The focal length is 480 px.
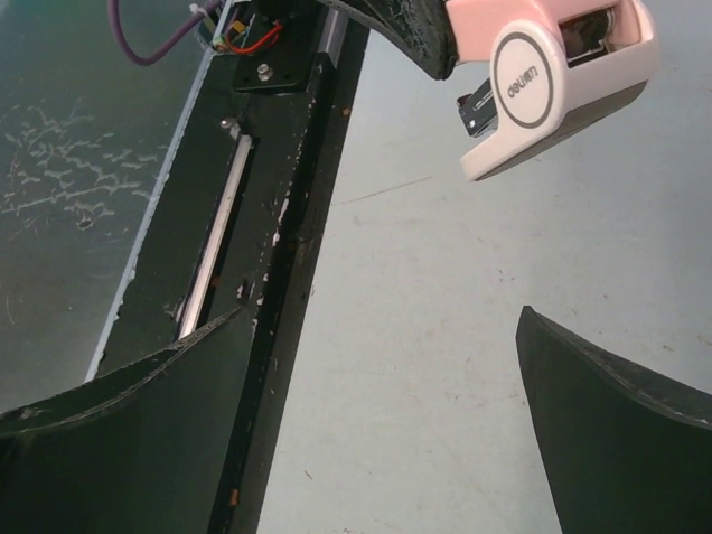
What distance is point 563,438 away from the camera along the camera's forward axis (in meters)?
0.108

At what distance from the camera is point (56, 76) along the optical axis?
529mm

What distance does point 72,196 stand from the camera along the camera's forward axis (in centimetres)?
44.5

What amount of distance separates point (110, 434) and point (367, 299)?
9.73 inches

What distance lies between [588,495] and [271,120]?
372 mm

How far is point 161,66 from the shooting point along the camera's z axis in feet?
1.565

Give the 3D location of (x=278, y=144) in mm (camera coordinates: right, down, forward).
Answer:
(-62, -98, 393)

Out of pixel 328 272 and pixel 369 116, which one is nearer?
pixel 328 272

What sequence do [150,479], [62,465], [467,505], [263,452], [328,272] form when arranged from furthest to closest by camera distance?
[328,272]
[263,452]
[467,505]
[150,479]
[62,465]

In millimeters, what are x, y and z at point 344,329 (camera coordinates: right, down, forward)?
(-7, 41, 316)

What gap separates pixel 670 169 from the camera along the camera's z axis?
0.285 m

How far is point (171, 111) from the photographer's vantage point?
44.6 centimetres

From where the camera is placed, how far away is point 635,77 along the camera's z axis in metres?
0.098

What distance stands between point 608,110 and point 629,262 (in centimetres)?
19.9

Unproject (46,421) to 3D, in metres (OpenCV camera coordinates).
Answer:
(-0.044, 0.022, 0.071)

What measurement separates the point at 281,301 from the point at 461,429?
0.151 m

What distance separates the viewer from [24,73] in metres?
0.551

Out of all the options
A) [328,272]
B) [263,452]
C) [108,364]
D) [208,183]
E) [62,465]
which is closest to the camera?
[62,465]

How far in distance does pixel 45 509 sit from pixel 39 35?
67.2cm

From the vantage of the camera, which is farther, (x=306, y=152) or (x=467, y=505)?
(x=306, y=152)

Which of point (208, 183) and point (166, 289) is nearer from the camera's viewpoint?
point (166, 289)

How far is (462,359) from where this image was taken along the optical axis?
0.284 m

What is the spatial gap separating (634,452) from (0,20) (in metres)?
0.792
